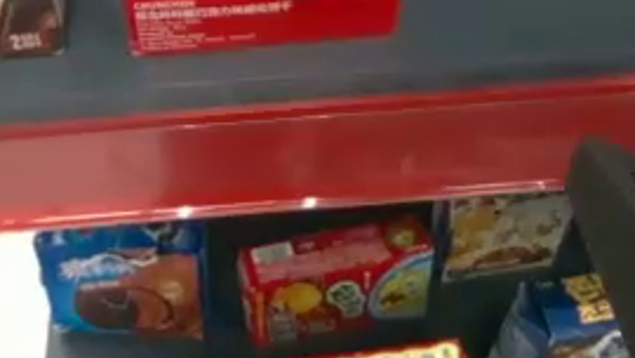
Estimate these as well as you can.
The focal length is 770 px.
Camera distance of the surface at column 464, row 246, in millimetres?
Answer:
approximately 642 millimetres
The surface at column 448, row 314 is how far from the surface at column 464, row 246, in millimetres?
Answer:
approximately 61 millimetres
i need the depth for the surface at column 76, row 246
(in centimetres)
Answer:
approximately 56.7 centimetres
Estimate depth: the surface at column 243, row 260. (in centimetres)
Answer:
approximately 59.0 centimetres
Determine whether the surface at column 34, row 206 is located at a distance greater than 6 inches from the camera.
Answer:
yes
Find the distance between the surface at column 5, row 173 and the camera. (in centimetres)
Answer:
approximately 25.6 centimetres
